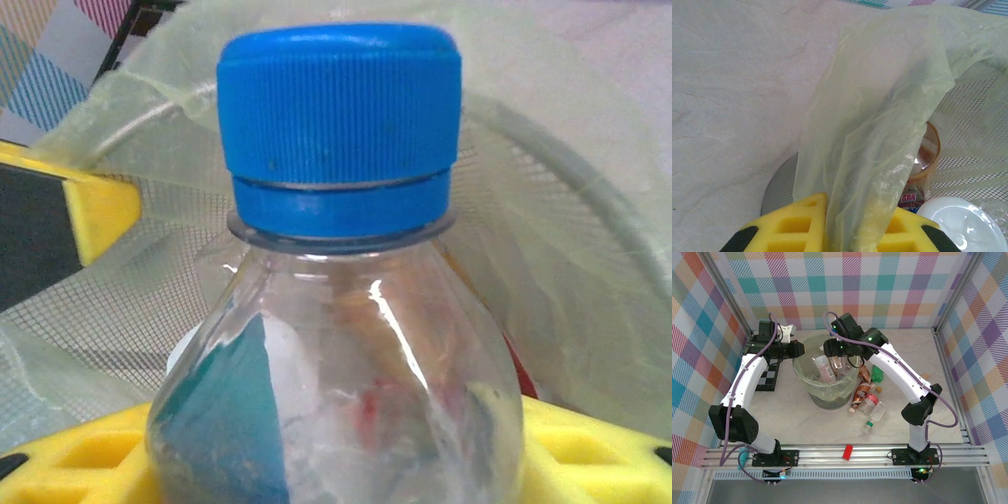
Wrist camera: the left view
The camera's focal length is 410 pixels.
Input: Estimate depth: the blue cap at 338,127. Use centimeters.
Output: The depth is 5 cm.
Input: what depth is the surface at 274,411 at
Use centimeters.
Output: The surface at 274,411 sits about 6 cm away.
Input: Compute the norm of the vector from the surface at 370,255 to the surface at 254,208. Use centimeters.
Output: The distance is about 2 cm.
Input: How far into the scene is the surface at 608,89, counting from the camera (centimeters)?
Output: Around 39 cm.
Input: At what distance from the camera does the surface at 409,233 appear (centimeters)?
Output: Depth: 6 cm.
Input: Give me the depth of the surface at 370,255. Use centimeters.
Output: It's roughly 6 cm from the lens.
Input: What's the distance to the surface at 108,304 from the camera position (centimeters)?
Output: About 21 cm.
